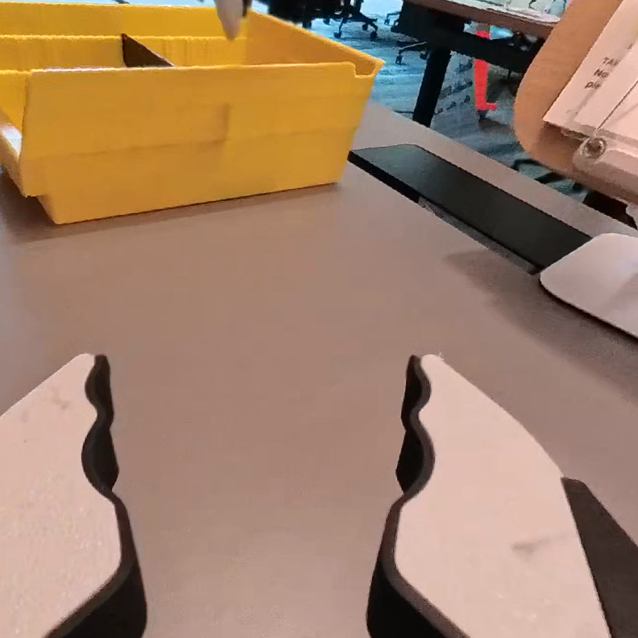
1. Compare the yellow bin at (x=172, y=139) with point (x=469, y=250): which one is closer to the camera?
yellow bin at (x=172, y=139)
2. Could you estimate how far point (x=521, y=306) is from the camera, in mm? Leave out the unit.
399
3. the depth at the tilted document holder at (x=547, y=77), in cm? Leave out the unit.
38.2
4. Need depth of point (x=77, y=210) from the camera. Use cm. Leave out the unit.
37.8
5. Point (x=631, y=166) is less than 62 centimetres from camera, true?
yes
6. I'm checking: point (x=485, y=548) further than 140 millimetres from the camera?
no
